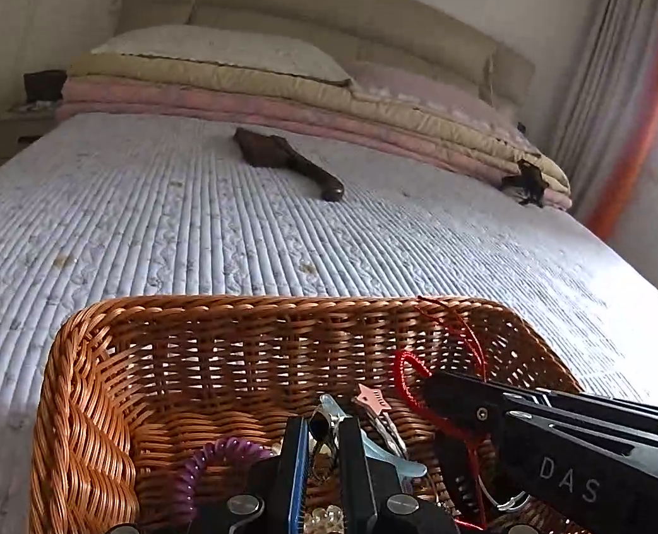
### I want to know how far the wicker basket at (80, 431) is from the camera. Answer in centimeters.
11.4 centimeters

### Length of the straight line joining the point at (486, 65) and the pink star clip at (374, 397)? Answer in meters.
1.898 meters

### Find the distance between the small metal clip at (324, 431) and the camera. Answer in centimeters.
17.5 centimeters

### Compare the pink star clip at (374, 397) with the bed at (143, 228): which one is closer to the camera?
The pink star clip

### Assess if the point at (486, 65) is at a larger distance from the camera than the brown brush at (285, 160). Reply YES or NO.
YES

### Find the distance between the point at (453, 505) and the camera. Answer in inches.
6.1 inches

